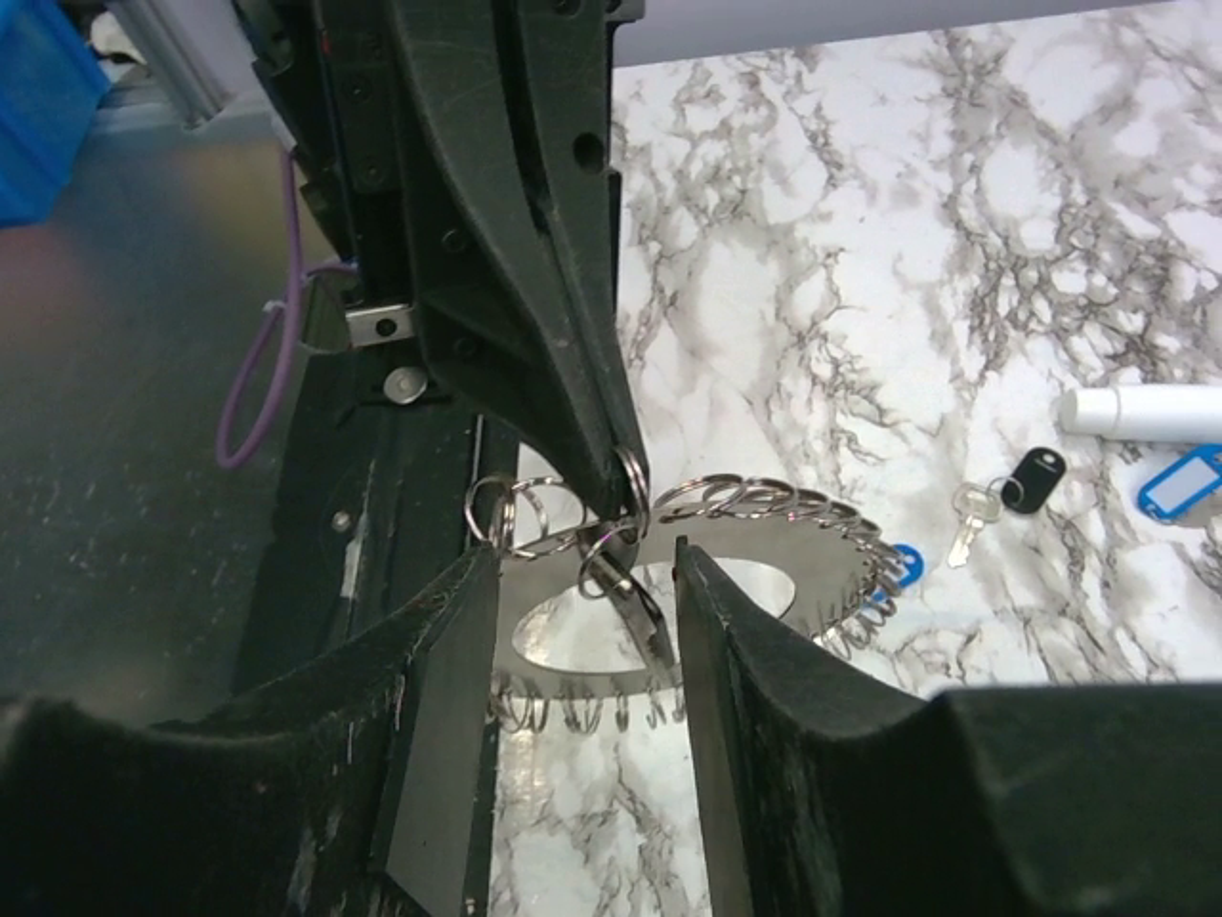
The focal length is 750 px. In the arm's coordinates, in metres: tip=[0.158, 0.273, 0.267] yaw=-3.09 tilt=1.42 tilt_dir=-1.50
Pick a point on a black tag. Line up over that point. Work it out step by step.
Black tag: at (1037, 476)
Going straight down, the gripper lands at: (661, 773)
Error right in the image ~ 0.216 m
Error up in the image ~ 0.145 m
Image right, in the arm's axes = (cos(yaw), sin(yaw)) = (cos(-3.09), sin(-3.09)) = (-0.999, -0.052)
Image up, in the arm's axes = (-sin(yaw), cos(yaw)) = (0.052, -0.999)
Move = error right * image right + error up * image up = 0.216 * (-0.999, -0.052) + 0.145 * (0.052, -0.999) = (-0.208, -0.156) m
Goal = tip + move = (0.158, 0.273) + (-0.208, -0.156) = (-0.050, 0.117) m
Distance to move = sqrt((-0.208)**2 + (-0.156)**2) = 0.260 m
Already lined up (within 0.02 m)? 0.260 >= 0.02, so no
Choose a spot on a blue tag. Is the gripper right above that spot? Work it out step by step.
Blue tag: at (1194, 476)
Going straight down, the gripper lands at: (661, 773)
Error right in the image ~ 0.284 m
Error up in the image ~ 0.131 m
Image right, in the arm's axes = (cos(yaw), sin(yaw)) = (cos(-3.09), sin(-3.09)) = (-0.999, -0.052)
Image up, in the arm's axes = (-sin(yaw), cos(yaw)) = (0.052, -0.999)
Move = error right * image right + error up * image up = 0.284 * (-0.999, -0.052) + 0.131 * (0.052, -0.999) = (-0.277, -0.146) m
Goal = tip + move = (0.158, 0.273) + (-0.277, -0.146) = (-0.119, 0.127) m
Distance to move = sqrt((-0.277)**2 + (-0.146)**2) = 0.313 m
Lined up (within 0.02 m)? 0.313 >= 0.02, so no
